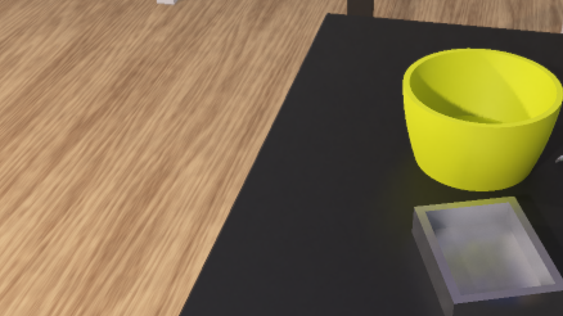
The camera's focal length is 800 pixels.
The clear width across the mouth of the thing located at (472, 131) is 10.0 centimeters.
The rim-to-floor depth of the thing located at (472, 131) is 5.0 centimeters.
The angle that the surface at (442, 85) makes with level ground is 80°.
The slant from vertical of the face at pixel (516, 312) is 0°.
